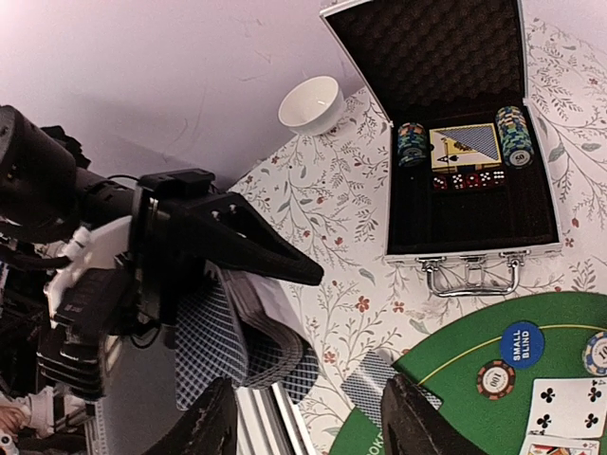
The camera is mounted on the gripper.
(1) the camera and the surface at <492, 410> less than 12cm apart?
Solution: no
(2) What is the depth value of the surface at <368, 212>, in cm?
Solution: 43.7cm
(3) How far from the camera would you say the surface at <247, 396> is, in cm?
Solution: 40.2cm
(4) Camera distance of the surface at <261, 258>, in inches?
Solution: 6.1in
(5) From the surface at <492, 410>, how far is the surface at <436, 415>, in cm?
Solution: 27.6cm
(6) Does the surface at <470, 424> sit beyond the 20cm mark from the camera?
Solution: yes
